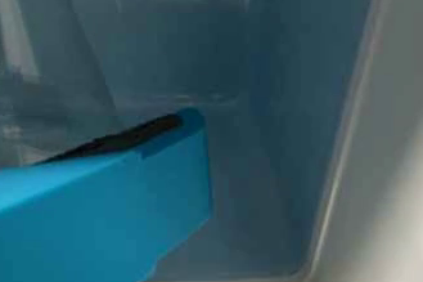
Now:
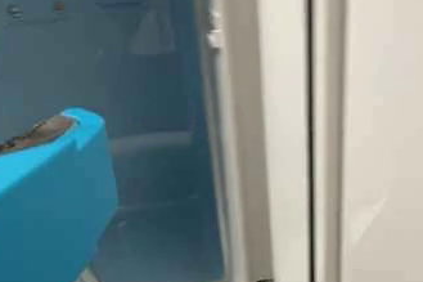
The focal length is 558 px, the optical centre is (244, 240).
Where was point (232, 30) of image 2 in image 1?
out of view
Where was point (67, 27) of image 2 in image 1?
out of view
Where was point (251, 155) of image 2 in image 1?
out of view
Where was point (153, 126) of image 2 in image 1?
out of view
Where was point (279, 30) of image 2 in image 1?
out of view
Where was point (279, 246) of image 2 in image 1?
out of view
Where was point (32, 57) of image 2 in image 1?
out of view
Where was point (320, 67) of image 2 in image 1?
out of view
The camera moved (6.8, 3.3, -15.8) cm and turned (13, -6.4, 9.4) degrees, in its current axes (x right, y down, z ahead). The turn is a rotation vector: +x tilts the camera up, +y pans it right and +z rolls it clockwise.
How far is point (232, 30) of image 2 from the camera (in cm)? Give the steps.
Match in image 1: out of view, so can't triangulate
Depth by eye ≈ 22.4 cm
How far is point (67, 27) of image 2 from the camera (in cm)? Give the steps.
Match in image 1: out of view, so can't triangulate
Depth by eye ≈ 41.2 cm
